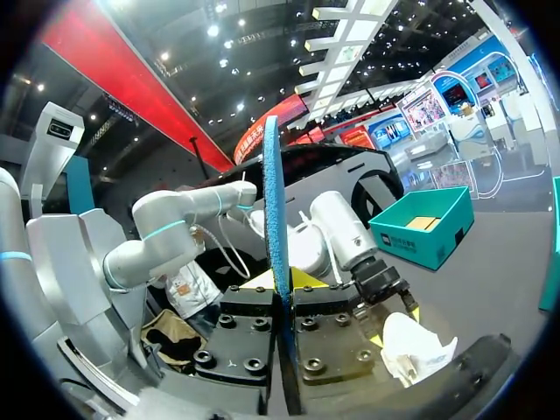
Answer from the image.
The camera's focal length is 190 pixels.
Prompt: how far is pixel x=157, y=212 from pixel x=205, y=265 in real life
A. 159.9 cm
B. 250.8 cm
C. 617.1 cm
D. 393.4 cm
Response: B

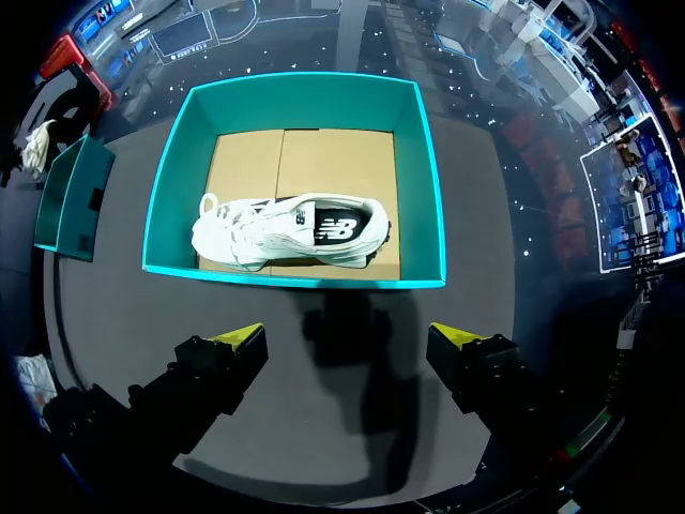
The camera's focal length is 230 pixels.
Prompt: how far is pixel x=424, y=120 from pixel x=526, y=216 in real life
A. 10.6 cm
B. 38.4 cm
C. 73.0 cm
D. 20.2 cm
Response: B

